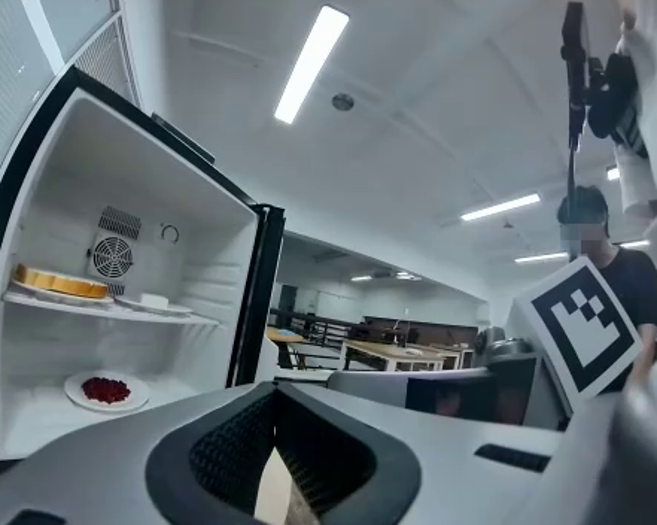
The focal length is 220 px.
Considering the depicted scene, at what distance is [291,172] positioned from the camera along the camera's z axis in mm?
3211

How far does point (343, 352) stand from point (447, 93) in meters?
3.732

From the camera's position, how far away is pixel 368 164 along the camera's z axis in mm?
3541

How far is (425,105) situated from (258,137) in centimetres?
227.4

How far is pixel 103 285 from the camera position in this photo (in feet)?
0.769

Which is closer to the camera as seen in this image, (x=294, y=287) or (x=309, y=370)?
(x=309, y=370)

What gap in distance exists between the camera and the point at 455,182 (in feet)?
12.892

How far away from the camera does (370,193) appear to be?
150.05 inches

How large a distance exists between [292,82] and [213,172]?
1.970 m

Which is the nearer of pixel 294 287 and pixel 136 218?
pixel 136 218

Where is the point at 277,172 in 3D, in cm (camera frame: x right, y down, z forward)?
(-69.6, -132.8, 313.6)

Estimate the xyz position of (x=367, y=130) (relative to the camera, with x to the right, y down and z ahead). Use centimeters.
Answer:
(61.3, -187.4, 308.5)

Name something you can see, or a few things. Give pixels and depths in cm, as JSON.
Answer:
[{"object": "red food", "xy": [105, 391], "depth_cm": 23.3}, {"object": "sandwich", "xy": [61, 281], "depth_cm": 16.4}]

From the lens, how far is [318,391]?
0.316 ft

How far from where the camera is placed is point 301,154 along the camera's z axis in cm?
313.8

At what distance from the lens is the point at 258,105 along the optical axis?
2.443 m

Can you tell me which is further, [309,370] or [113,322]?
[309,370]

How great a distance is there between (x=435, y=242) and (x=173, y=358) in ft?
16.789
